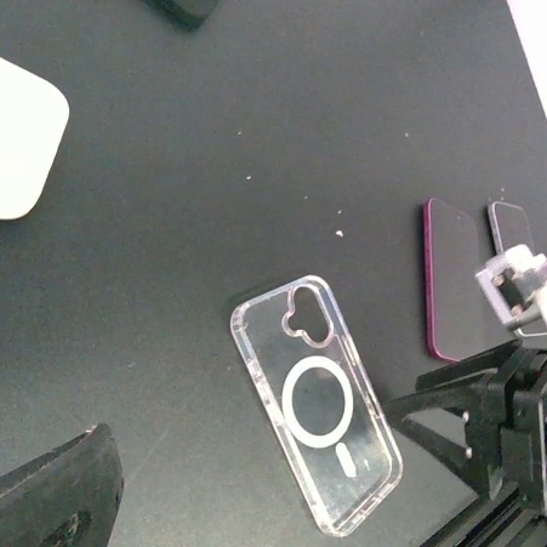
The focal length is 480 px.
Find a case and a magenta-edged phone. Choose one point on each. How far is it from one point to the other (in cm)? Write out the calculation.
Case: at (315, 400), depth ~ 30.0 cm
Magenta-edged phone: at (453, 295), depth ~ 42.7 cm
Offset in the image plane ~ 13.5 cm
Depth offset = 42.7 - 30.0 = 12.7 cm
Straight-line distance = sqrt(offset in the image plane**2 + depth offset**2) = sqrt(13.5**2 + 12.7**2) = 18.5 cm
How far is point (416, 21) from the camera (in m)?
0.510
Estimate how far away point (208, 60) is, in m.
0.310
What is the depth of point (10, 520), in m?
0.065
